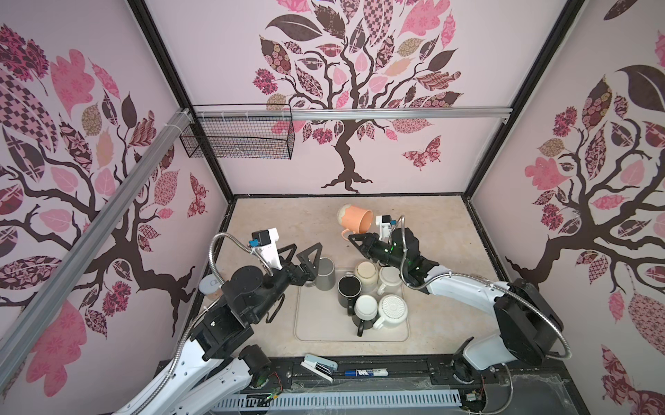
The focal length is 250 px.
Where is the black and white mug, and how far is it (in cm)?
(366, 308), 78.7 cm
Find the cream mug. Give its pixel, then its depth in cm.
(368, 271), 87.5 cm
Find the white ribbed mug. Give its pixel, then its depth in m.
(393, 308), 0.798 m
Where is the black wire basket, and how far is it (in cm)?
(230, 132), 97.4 cm
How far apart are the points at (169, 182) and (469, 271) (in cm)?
113.0
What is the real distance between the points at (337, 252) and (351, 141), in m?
0.473
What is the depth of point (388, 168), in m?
1.189
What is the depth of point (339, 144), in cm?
108.2
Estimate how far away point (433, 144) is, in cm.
109.2
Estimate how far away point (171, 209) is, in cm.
84.7
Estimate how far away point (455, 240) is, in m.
1.075
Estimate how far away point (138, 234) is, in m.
0.705
